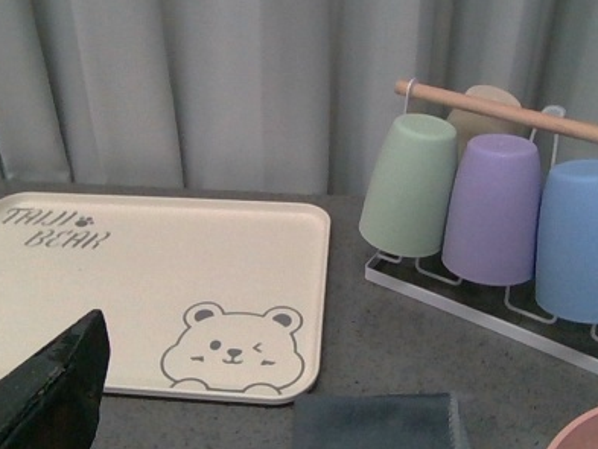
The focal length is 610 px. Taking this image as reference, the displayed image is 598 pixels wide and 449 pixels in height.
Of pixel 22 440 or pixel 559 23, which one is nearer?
pixel 22 440

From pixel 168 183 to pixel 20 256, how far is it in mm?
192

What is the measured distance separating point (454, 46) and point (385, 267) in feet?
0.872

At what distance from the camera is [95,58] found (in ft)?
2.083

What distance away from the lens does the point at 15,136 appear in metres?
0.712

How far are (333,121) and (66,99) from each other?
12.34 inches

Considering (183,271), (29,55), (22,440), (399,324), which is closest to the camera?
(22,440)

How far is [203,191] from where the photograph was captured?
72.7cm

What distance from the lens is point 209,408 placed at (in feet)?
1.501

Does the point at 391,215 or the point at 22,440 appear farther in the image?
the point at 391,215

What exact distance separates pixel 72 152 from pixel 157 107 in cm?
14.5

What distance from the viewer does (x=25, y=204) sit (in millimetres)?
701

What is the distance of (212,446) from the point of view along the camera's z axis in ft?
1.411

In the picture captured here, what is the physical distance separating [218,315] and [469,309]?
22.0cm

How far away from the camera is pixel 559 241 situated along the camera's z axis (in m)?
0.441

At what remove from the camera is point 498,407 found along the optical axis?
45.8cm

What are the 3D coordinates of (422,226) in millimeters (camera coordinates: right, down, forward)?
(102, 1, 506)

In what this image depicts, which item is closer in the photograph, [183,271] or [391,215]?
[391,215]

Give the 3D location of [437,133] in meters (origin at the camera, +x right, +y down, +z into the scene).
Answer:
(0.110, -0.073, 0.480)

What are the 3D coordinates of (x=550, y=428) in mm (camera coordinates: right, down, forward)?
(180, 146, 441)

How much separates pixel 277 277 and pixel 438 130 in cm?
21.0

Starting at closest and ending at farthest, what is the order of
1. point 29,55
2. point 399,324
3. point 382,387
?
point 382,387 < point 399,324 < point 29,55

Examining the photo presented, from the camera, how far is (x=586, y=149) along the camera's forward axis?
0.481m
